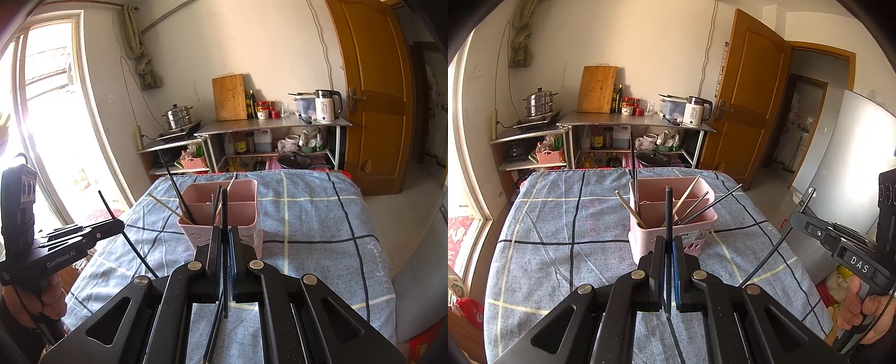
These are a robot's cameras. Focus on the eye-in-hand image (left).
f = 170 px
What's the spatial distance between the spot at pixel [161, 211] and the blue checked tablecloth at [308, 224], in millimeters?
About 441 mm.
What's the depth to the blue checked tablecloth at [308, 224], in millimeters?
About 365 mm.
Which is nearer to us in this shot, the spot at pixel [306, 280] or the spot at pixel [289, 142]?
The spot at pixel [306, 280].
Would you say the spot at pixel [161, 211] sits under 1000 mm away from the camera? Answer yes or no.
Yes.
Could you estimate how far the spot at pixel [295, 244] is from the camera, in millimeters?
About 332 mm.
